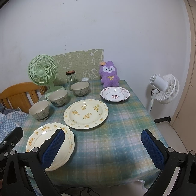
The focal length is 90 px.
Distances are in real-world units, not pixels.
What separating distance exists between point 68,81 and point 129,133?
526mm

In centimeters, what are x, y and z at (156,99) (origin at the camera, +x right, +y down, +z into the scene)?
(51.9, 1.0, 71.3)

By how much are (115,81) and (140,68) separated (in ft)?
1.036

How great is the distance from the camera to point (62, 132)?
10.0 centimetres

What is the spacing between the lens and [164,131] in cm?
104.4

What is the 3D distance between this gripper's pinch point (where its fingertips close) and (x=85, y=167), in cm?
20.4

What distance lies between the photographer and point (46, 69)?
49.3 centimetres

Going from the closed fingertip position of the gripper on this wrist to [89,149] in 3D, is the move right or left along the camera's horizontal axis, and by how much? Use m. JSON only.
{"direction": "left", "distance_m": 0.040}

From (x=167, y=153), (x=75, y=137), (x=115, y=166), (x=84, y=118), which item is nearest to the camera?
(x=167, y=153)

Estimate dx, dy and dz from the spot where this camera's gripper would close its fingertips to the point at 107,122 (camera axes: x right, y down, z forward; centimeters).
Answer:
(3.5, 6.1, 26.6)

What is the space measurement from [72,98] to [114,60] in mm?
450

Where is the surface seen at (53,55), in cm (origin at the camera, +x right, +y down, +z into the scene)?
(-37.3, -35.7, 66.2)

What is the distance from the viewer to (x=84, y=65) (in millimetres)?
732

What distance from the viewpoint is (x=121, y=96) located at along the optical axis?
1.808 feet

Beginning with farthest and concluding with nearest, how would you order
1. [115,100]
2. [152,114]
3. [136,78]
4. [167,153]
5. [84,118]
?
1. [152,114]
2. [136,78]
3. [115,100]
4. [84,118]
5. [167,153]

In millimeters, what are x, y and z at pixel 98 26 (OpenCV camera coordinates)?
(-6, -557, 561)

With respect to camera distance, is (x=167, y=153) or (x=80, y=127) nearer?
(x=167, y=153)

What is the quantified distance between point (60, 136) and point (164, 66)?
103.3cm

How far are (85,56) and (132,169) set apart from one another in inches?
30.03

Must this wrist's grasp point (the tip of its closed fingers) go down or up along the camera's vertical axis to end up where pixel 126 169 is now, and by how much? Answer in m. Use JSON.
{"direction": "down", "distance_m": 0.171}

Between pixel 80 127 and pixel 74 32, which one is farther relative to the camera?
pixel 74 32

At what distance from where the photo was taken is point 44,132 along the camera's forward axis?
33.4 centimetres

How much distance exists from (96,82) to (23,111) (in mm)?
981

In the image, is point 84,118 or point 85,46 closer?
point 84,118

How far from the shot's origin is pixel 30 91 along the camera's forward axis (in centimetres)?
77.5

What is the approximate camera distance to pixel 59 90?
0.559m

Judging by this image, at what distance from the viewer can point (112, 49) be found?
67.0cm
